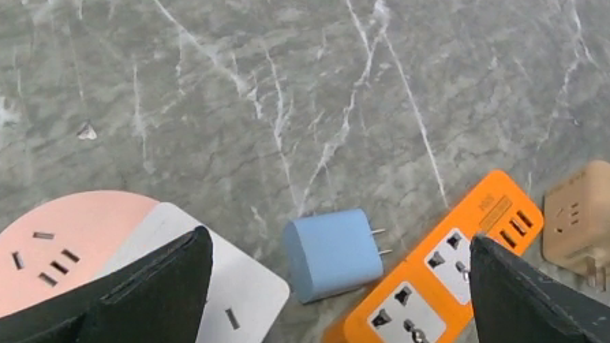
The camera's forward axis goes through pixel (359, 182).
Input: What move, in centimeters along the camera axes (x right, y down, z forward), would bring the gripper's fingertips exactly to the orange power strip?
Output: (5.6, 3.7, 14.6)
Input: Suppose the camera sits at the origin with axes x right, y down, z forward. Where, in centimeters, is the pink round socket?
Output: (-12.9, 3.1, 22.5)
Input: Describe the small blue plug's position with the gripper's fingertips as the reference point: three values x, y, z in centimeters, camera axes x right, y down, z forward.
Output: (-0.8, 2.0, 12.8)
